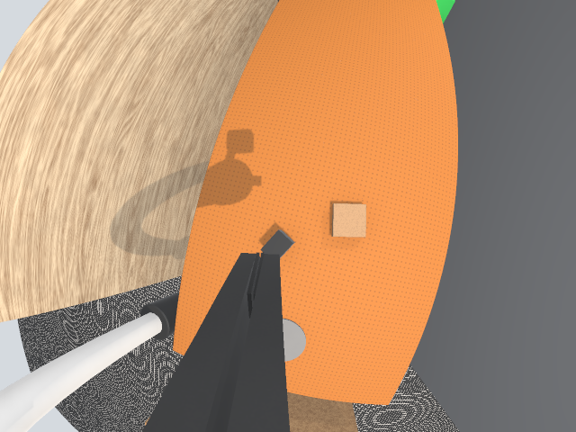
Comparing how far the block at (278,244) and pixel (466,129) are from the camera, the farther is pixel (466,129).
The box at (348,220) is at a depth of 39.2 cm.
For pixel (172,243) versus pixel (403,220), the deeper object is pixel (172,243).
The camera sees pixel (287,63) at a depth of 45.2 cm.
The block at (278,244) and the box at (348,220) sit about 13.0 cm from each other.
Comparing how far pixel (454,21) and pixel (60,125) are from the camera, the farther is pixel (454,21).
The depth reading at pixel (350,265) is 40.5 cm.
